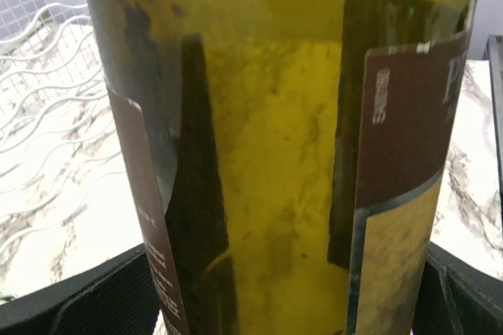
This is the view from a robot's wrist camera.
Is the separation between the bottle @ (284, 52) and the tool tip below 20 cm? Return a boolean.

True

